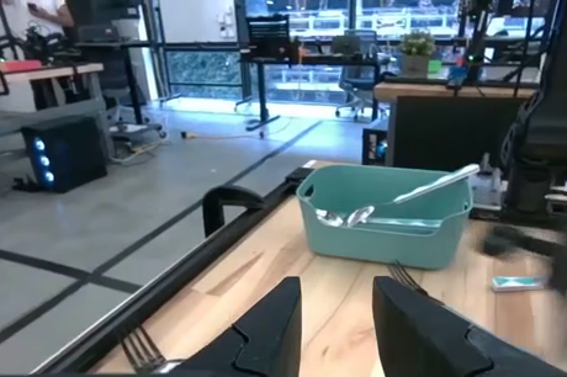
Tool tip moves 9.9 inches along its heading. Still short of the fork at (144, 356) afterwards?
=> nope
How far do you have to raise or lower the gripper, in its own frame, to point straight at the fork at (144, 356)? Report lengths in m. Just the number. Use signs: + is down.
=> 0.172
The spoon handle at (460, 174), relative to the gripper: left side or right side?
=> right
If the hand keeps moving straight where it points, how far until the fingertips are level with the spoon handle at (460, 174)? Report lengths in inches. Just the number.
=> 15.7
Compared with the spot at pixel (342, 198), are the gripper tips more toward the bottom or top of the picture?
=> bottom
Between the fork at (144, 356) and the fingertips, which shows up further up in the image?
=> the fingertips
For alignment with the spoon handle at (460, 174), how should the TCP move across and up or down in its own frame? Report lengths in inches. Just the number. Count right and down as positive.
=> [7.5, 2.2]
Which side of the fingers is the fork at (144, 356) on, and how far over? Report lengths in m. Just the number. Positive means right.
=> -0.148
